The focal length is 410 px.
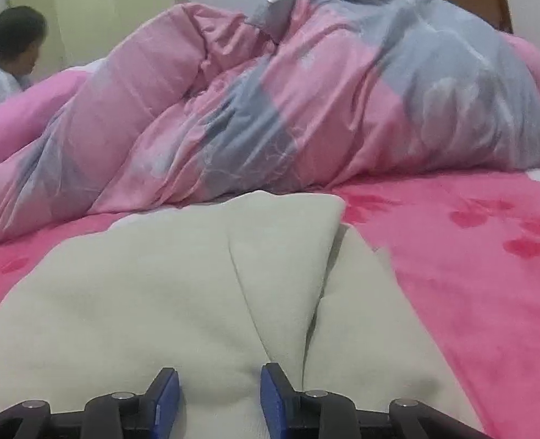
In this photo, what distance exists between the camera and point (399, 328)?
142 mm

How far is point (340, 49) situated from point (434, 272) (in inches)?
15.55

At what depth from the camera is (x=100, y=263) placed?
7.46 inches

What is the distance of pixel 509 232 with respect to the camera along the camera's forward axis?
33.9cm

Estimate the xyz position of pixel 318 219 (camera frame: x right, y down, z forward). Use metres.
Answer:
(0.026, 0.000, 0.219)

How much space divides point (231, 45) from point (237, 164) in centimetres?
27.0

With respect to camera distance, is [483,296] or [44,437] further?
[483,296]

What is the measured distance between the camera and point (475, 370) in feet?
0.574

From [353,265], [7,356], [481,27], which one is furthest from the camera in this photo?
[481,27]

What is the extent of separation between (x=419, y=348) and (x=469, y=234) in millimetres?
257

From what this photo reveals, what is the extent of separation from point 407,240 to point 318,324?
0.760ft

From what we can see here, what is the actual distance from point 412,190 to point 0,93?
1179mm

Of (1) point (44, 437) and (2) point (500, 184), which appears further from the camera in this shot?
(2) point (500, 184)

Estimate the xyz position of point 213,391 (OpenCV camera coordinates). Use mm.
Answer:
(-18, 55, 124)

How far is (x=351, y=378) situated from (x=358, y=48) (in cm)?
54.8

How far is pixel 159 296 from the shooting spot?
16.4cm

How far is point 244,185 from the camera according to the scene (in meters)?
0.552

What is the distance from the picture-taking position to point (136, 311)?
158 mm

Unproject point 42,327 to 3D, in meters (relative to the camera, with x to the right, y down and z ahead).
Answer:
(-0.097, 0.044, 0.152)

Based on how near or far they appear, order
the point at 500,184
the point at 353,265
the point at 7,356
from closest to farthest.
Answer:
the point at 7,356 → the point at 353,265 → the point at 500,184

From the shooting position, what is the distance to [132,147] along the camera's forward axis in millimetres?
616

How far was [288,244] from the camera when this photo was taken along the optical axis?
19.8 centimetres

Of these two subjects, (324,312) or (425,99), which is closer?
(324,312)
